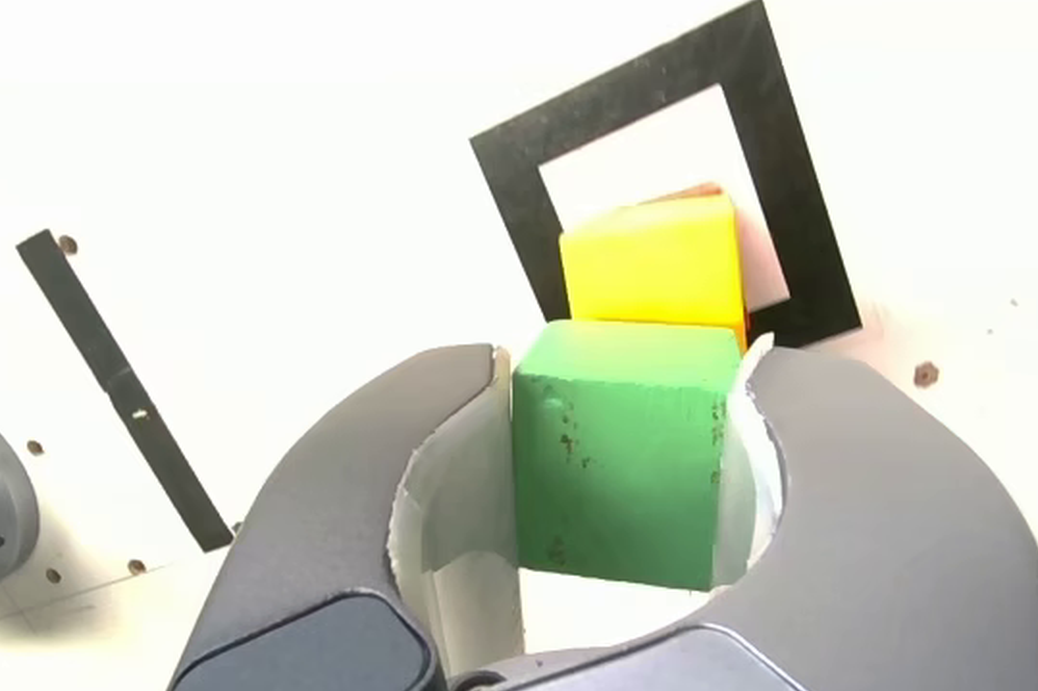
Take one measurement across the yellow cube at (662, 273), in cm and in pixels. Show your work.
Physical size ≈ 4.0 cm
Edge pixels: (566, 282), (740, 267)
Size in the image = √((740 − 566)² + (282 − 267)²) = 175 px
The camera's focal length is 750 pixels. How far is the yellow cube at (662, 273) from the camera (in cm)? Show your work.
Distance from the camera = focal length × physical size ÷ size in the image = 750 × 4.0 ÷ 175 = 17.1 cm
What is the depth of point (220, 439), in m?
0.315
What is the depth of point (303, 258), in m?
0.277
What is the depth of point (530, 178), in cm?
25.0
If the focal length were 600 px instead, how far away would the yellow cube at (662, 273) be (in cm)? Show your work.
Distance from the camera = focal length × physical size ÷ size in the image = 600 × 4.0 ÷ 175 = 13.7 cm
